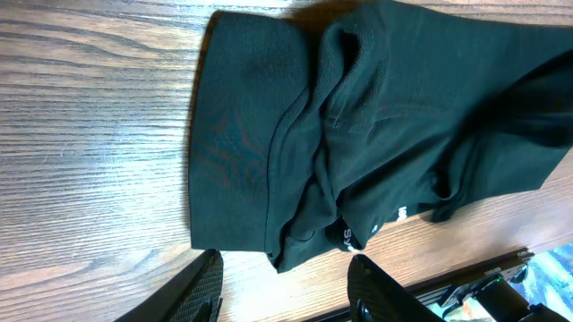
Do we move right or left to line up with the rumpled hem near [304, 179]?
right
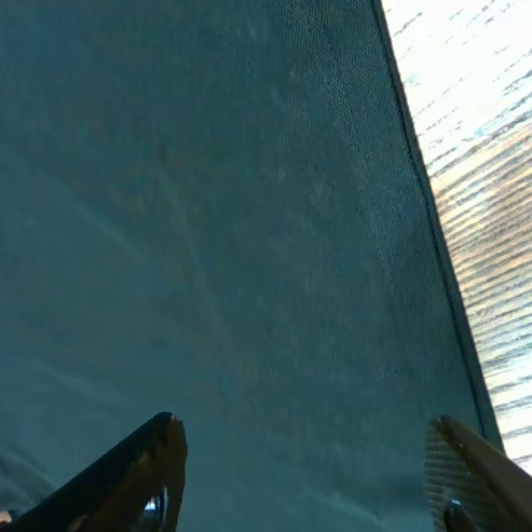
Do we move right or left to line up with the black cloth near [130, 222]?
left
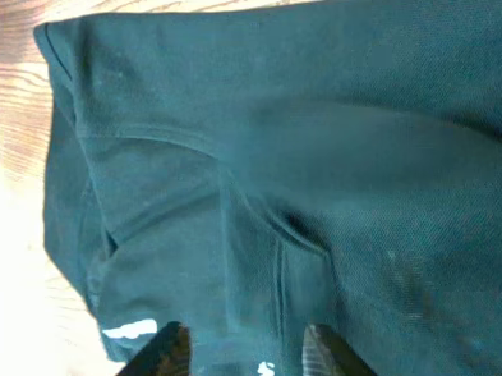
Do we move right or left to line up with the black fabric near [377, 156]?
right
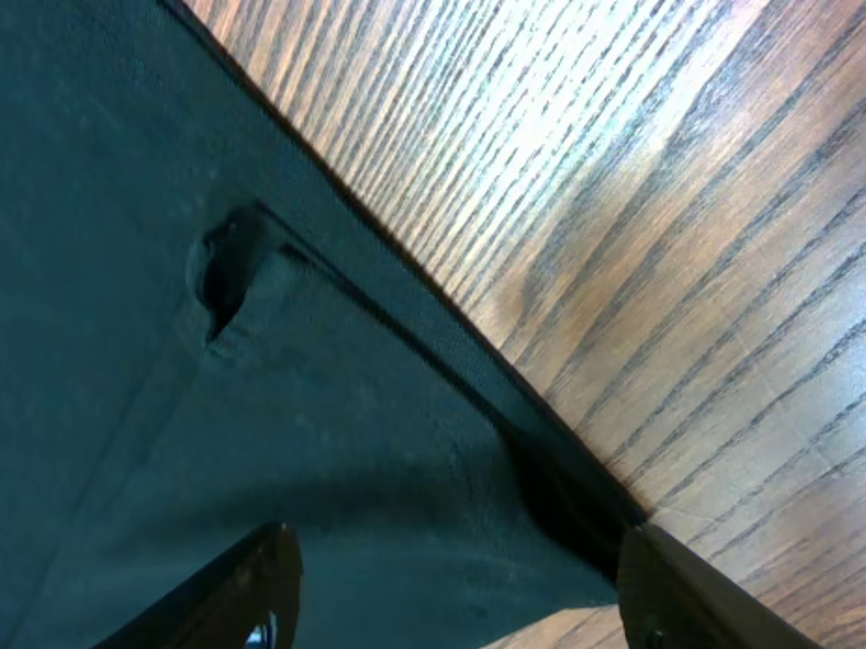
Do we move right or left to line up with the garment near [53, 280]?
left
